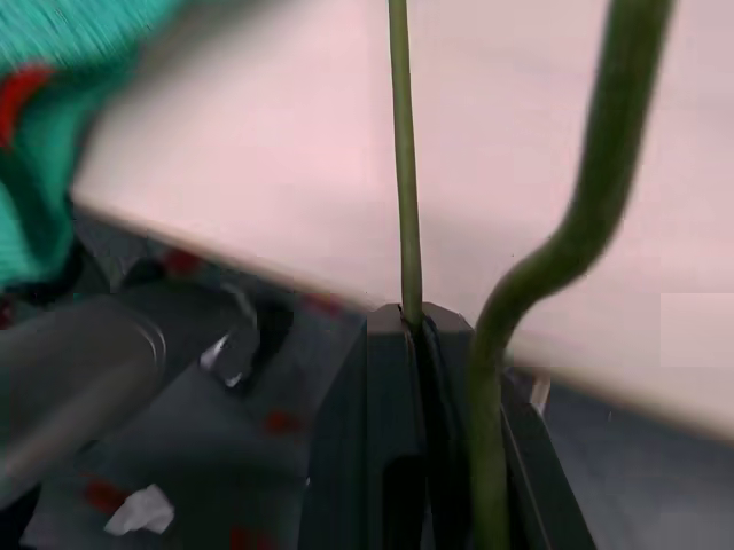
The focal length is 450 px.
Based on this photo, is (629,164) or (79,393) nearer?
(629,164)

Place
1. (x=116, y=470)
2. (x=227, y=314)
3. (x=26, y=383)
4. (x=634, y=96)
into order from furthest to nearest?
(x=116, y=470) → (x=227, y=314) → (x=26, y=383) → (x=634, y=96)

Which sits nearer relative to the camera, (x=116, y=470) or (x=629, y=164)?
(x=629, y=164)

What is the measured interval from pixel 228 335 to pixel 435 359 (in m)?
0.431

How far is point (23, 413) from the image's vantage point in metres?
0.243

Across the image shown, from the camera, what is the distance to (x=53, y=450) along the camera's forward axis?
0.256m

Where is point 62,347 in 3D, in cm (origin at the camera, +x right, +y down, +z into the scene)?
(-18.7, 4.6, 27.6)

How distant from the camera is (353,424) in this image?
6.4cm

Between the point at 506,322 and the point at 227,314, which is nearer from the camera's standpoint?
the point at 506,322

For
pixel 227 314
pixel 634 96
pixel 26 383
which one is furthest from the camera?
pixel 227 314

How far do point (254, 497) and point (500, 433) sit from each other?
2.910ft

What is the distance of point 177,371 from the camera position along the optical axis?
0.373m

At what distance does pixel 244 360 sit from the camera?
0.539 m

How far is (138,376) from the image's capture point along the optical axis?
1.042ft

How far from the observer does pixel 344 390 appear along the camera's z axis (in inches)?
2.76

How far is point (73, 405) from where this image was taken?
269 mm

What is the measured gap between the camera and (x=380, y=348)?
75 mm

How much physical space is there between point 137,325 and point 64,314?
0.154 ft

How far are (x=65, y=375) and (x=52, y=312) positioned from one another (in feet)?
0.162

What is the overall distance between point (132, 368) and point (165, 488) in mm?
643

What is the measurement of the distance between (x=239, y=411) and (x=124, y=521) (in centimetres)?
28.6

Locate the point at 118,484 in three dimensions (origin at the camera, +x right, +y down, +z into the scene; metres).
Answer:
(-0.451, 0.389, 0.821)

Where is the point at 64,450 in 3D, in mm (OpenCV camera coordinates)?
(-178, 106, 265)
